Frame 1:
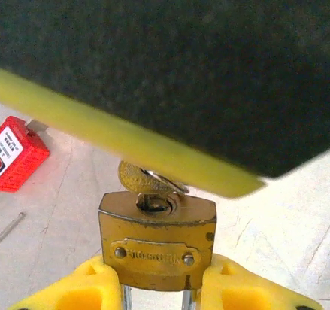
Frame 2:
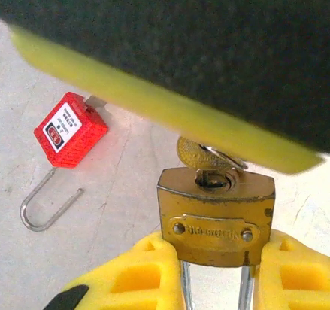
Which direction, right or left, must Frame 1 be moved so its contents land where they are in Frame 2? Right
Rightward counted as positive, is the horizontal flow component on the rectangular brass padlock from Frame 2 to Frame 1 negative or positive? Negative
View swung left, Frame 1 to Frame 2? Yes
